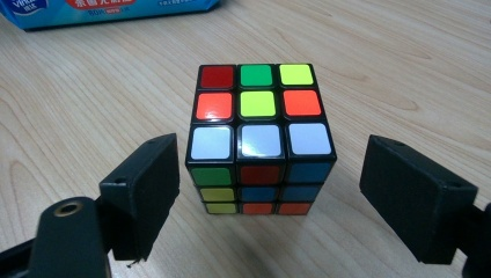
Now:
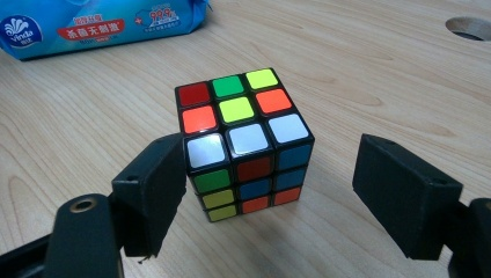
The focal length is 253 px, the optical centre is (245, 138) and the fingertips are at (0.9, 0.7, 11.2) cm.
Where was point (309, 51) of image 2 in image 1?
[339, 43]
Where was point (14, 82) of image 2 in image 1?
[17, 55]
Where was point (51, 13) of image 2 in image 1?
out of view
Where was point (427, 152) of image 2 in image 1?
[469, 168]
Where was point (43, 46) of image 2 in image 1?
[48, 15]
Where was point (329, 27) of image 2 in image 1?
[361, 17]
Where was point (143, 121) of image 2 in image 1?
[156, 108]
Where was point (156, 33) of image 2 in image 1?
[172, 7]
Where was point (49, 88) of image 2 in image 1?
[54, 65]
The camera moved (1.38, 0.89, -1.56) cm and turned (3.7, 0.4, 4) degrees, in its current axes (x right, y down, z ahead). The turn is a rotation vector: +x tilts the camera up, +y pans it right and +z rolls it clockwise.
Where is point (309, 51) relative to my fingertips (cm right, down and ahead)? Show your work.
Match in image 1: (339, 43)
Lens distortion: small
With the camera's turn undone = (339, 43) rotated by (-3.7, -0.4, -4) degrees = (329, 55)
Disparity in x = 329 - 309 = 20 px
Pixels from centre = 329 - 245 = 84 px
Depth = (focal length · move right - pixels from centre · move ahead) / disparity = (253 · 1.38 - 84 · (-1.56)) / 20 = (349.14 - (-131.04)) / 20 = 480.18 / 20 = 24.0 cm
Right of the camera = (x - centre x) · depth / focal length = (309 - 245) · 24.0 / 253 = 6.1 cm
Down from the camera = (y - centre y) · depth / focal length = (51 - 138) · 24.0 / 253 = -8.3 cm
From the fingertips = (right, down, depth) - fingertips = (6.1, -8.3, 24.0) - (0.9, 0.7, 11.2) = (5.2, -9.0, 12.8) cm
Would closing now pinch that exact spot? no
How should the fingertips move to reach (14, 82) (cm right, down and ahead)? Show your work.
Match in image 1: (17, 55)
Lens distortion: small
With the camera's turn undone = (17, 55) rotated by (-3.7, -0.4, -4) degrees = (13, 88)
Disparity in y = 88 - 82 = 6 px, too small to triangulate
Depth ≈ 23.6 cm
Right of the camera ≈ -21.8 cm
Down from the camera ≈ -5.3 cm
From the fingertips = (right, down, depth) - fingertips = (-21.8, -5.3, 23.6) - (0.9, 0.7, 11.2) = (-22.7, -6.0, 12.4) cm
Would closing now pinch that exact spot? no
